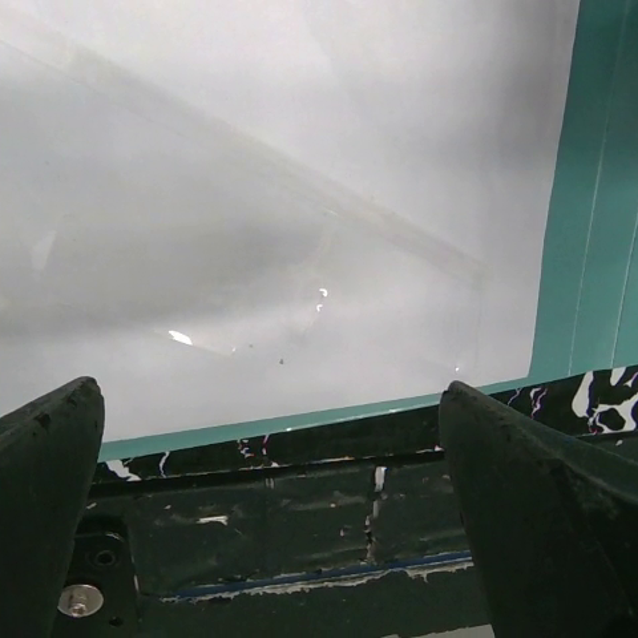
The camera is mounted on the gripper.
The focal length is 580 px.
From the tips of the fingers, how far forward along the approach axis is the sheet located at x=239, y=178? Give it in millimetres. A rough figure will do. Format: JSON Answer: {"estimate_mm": 74}
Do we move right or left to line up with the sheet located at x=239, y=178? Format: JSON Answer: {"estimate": "left"}
